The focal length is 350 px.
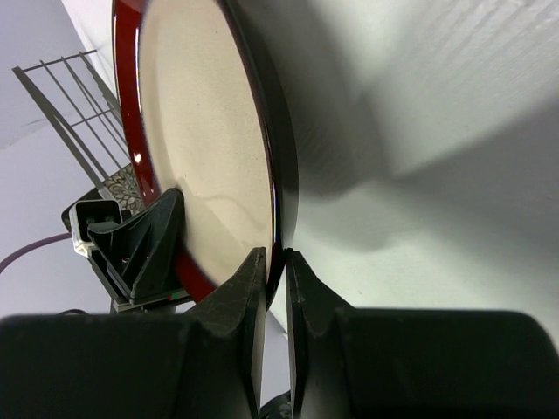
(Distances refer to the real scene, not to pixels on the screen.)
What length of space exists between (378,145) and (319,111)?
31 millimetres

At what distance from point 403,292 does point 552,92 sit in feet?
0.44

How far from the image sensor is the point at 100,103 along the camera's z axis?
84.3 centimetres

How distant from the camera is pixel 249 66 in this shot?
0.371 feet

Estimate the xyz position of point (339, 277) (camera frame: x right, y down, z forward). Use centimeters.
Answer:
(4.6, 5.1, 25.4)

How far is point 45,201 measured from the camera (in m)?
0.78

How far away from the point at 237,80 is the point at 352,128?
0.05 meters

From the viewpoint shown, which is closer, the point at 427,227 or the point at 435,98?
the point at 435,98

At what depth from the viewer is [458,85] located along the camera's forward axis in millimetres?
85

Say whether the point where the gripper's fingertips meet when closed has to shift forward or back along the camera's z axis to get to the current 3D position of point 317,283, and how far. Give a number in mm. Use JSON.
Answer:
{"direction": "back", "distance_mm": 48}

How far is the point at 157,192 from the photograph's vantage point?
284mm

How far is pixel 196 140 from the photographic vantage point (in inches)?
8.00

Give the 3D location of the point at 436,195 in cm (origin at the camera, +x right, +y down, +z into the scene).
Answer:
(5.4, -0.4, 11.6)

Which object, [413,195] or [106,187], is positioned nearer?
[413,195]

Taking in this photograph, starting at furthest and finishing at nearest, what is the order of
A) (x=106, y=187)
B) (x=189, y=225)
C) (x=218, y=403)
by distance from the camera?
1. (x=106, y=187)
2. (x=189, y=225)
3. (x=218, y=403)

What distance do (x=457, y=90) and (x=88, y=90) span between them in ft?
2.93

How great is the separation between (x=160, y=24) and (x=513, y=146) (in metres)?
0.19

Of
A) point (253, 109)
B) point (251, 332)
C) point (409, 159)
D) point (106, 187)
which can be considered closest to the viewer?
point (251, 332)

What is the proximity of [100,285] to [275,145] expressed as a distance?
0.79 meters

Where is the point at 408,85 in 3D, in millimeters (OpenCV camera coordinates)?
(38, -35, 98)

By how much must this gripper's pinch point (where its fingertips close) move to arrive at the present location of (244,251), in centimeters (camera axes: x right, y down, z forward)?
(-1.6, 0.1, 2.4)

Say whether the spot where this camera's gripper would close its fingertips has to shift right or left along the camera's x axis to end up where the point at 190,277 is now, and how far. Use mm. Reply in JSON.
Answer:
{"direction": "left", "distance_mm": 60}

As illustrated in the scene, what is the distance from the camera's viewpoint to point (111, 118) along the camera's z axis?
0.84 meters

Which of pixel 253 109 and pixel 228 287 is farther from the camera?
pixel 253 109

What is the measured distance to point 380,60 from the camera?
0.331 feet

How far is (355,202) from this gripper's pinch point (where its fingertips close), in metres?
0.05

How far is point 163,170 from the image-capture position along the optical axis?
267 millimetres
